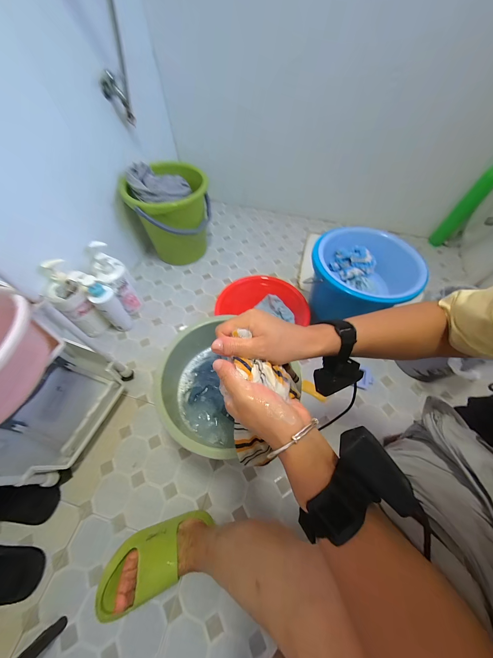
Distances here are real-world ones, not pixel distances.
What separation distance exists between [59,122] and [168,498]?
3.643 feet

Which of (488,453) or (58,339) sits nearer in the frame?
(488,453)

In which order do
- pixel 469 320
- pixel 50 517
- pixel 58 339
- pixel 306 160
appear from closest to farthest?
pixel 469 320, pixel 58 339, pixel 50 517, pixel 306 160

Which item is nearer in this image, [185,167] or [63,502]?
[63,502]

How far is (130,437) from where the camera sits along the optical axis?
2.266 ft

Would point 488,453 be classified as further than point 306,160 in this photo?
No

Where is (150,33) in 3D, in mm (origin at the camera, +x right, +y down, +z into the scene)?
(-349, -1076, 831)

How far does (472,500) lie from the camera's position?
9.88 inches

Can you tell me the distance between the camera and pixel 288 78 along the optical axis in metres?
0.673

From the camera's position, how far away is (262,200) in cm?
141.8

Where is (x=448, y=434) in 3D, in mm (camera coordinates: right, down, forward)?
(254, 132, 285)

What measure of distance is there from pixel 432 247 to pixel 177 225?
4.089ft

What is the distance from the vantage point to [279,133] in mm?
955

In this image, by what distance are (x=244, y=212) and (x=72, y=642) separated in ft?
5.288

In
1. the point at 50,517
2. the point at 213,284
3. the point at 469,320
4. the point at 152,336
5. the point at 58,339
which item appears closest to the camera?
the point at 469,320

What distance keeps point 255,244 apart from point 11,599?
4.488ft

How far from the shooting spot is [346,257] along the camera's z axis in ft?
2.579

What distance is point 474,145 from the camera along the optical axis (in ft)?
2.936

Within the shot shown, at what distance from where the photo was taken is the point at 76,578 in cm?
53.0

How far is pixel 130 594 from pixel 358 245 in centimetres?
102.7

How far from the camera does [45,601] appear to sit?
512 millimetres

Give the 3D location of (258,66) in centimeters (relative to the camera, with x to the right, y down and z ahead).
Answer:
(3.5, -76.8, 66.7)

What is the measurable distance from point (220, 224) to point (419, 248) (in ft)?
3.371
